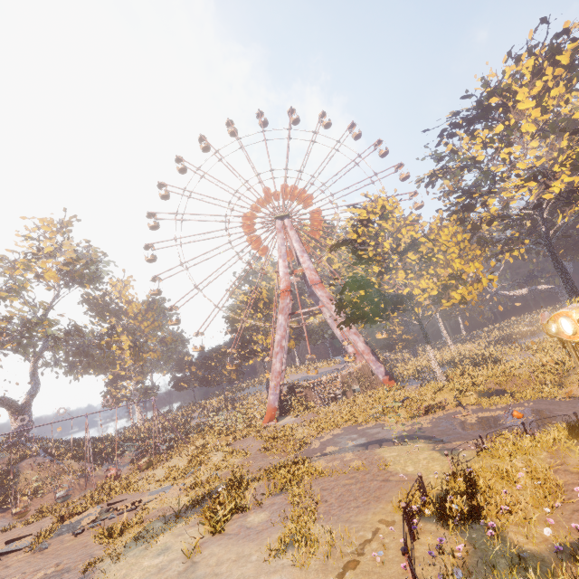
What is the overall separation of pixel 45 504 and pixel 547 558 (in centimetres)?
3119

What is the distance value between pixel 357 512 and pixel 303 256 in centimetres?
3269

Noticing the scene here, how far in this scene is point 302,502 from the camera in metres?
11.4

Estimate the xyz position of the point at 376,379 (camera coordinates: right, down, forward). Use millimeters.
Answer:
(11148, 11495, 36969)

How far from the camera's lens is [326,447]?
815 inches

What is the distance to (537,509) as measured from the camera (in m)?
8.31

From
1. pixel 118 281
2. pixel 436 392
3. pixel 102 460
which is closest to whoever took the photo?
pixel 436 392

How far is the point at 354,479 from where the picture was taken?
42.9 feet

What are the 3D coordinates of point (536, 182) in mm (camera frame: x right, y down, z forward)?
(22034, -9582, 25875)

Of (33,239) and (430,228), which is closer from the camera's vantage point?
(430,228)

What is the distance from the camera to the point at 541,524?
7.84 metres

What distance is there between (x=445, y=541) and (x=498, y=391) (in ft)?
61.4

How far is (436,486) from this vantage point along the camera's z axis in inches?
409

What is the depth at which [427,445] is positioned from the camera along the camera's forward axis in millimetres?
15836

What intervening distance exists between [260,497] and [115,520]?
9.09m

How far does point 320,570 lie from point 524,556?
5013mm

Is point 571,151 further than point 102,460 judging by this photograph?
No

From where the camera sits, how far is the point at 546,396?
18938 millimetres

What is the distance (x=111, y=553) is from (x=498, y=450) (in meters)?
16.0

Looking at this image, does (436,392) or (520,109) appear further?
(520,109)

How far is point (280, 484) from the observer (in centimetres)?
1424

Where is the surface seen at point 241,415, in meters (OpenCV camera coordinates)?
(-5.10, 13.31, 30.53)

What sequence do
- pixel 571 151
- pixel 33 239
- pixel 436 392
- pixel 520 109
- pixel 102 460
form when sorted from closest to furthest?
pixel 436 392 → pixel 571 151 → pixel 520 109 → pixel 102 460 → pixel 33 239
